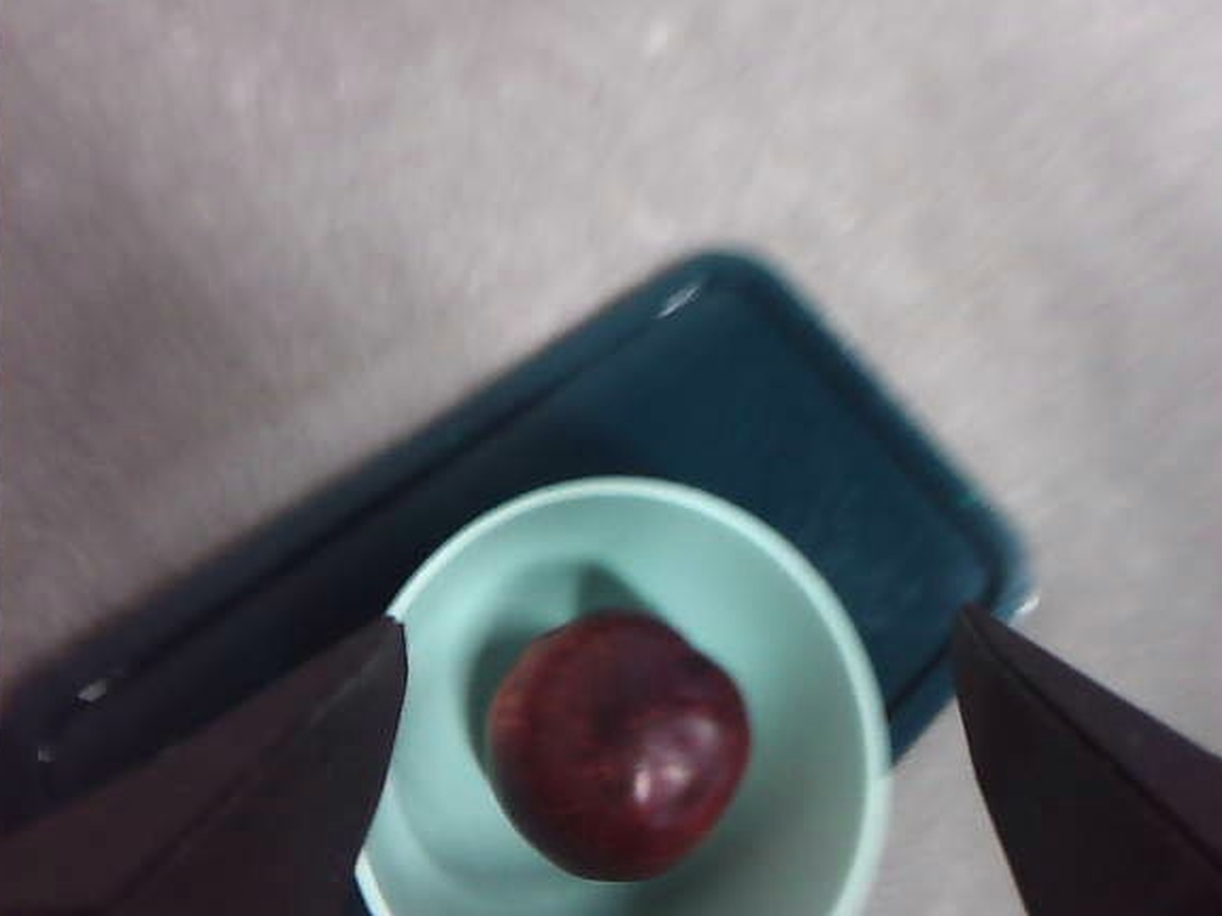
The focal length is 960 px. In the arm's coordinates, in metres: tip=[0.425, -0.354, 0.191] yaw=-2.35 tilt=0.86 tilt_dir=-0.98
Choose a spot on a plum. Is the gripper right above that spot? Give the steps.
Plum: pixel (619, 742)
Spot straight below the gripper: (582, 756)
Error right in the picture ≈ 0.007 m
Error up in the picture ≈ 0.003 m
Picture right, in the arm's axes = (cos(yaw), sin(yaw)) = (cos(-2.35), sin(-2.35)) = (-0.703, -0.711)
Picture up, in the arm's axes = (-sin(yaw), cos(yaw)) = (0.711, -0.703)
Move = error right · picture right + error up · picture up = 0.007 · (-0.703, -0.711) + 0.003 · (0.711, -0.703) = (-0.003, -0.007) m
Target = tip + move = (0.425, -0.354) + (-0.003, -0.007) = (0.422, -0.361) m
Length of the move = √((-0.003)² + (-0.007)²) = 0.008 m
Lined up (within 0.02 m)? 0.008 < 0.02, so yes
